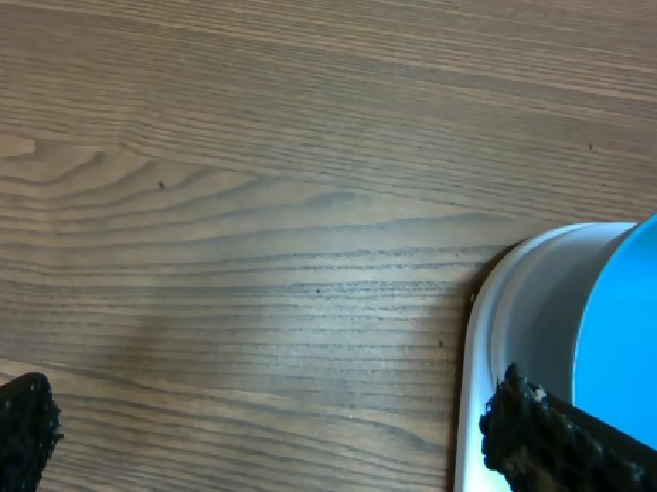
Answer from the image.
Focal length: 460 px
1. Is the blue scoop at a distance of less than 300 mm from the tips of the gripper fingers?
Yes
